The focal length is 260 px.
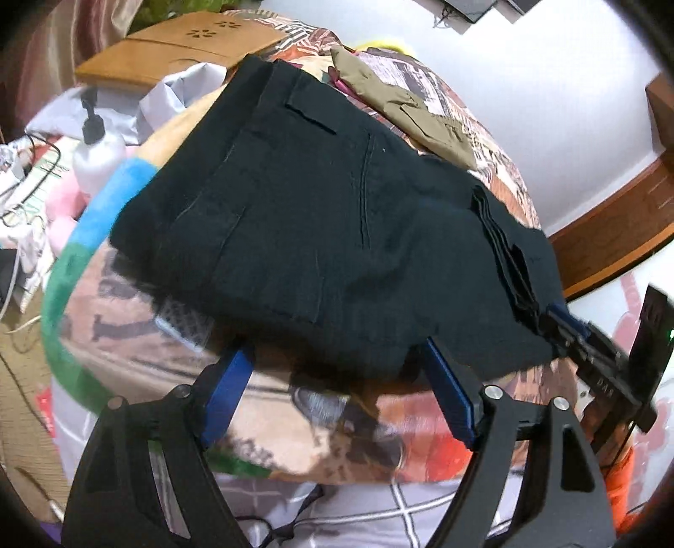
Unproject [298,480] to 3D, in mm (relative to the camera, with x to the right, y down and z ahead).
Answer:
(-20, 103, 96)

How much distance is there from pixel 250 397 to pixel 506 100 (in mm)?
1939

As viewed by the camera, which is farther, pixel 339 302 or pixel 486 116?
pixel 486 116

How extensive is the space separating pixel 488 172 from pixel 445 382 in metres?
0.474

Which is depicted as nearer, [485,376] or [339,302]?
[339,302]

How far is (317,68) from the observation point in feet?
1.305

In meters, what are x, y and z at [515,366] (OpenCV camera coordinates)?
(0.132, 0.070, 0.150)

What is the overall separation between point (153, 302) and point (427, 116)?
52.0 centimetres

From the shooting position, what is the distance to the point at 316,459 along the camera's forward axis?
0.345 ft

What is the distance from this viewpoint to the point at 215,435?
62 millimetres

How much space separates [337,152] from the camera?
0.164m

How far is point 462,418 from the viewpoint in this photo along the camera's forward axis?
66 millimetres

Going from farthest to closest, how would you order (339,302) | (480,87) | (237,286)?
(480,87), (339,302), (237,286)

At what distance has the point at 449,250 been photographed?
180 millimetres

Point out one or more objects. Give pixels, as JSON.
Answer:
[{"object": "pump bottle", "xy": [97, 152]}]

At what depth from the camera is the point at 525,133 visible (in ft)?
4.205

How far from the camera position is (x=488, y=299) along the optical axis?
16.8 cm

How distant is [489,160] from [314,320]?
54.5 cm
